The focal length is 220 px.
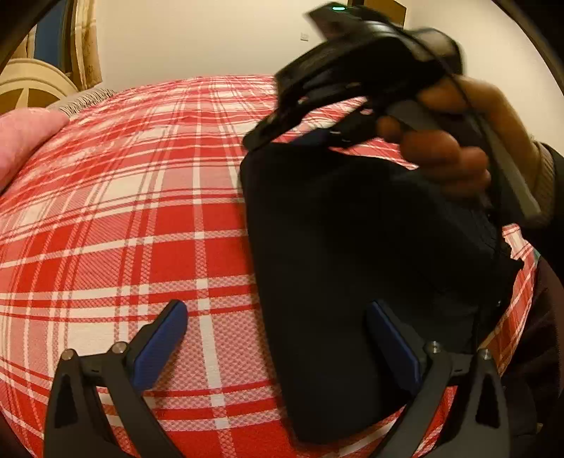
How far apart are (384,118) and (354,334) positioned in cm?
12.6

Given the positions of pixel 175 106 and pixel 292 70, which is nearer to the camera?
pixel 292 70

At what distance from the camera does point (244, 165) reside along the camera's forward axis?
0.615 feet

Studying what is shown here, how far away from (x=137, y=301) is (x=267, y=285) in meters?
0.081

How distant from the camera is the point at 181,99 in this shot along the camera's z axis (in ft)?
1.529

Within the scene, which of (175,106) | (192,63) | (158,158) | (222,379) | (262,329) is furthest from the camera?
(192,63)

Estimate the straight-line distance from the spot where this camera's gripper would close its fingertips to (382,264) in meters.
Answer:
0.077

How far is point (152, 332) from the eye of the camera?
0.076 meters

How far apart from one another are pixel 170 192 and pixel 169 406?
0.568ft

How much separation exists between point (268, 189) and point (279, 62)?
90.03 inches

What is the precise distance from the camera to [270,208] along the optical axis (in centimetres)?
15.2

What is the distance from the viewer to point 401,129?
9.5cm

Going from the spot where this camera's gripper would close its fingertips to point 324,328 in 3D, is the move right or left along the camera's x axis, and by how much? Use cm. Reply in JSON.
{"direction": "right", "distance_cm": 2.7}

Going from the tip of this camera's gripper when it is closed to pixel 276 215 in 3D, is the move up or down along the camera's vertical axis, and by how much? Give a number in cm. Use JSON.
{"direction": "up", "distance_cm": 5.2}

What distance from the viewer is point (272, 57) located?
1567mm

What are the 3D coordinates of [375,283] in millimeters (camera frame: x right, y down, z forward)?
(64, 28, 126)

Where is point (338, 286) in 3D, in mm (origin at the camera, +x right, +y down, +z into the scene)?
(38, 28, 123)

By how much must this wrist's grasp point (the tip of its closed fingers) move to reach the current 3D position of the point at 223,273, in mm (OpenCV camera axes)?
(-33, -14, 2)

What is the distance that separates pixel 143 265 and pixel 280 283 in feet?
0.304

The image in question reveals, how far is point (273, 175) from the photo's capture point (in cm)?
17.0

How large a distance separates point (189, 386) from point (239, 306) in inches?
2.17

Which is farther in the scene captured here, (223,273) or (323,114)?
(323,114)

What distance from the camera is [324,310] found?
11.4cm

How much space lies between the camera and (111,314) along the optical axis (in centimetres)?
9.9

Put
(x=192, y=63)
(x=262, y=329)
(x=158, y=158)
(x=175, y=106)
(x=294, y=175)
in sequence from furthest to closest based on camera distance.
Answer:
(x=192, y=63)
(x=175, y=106)
(x=158, y=158)
(x=294, y=175)
(x=262, y=329)

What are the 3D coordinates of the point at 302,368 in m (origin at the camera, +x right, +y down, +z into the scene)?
(0.014, 0.066, 0.096)

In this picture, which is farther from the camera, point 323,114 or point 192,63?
point 192,63
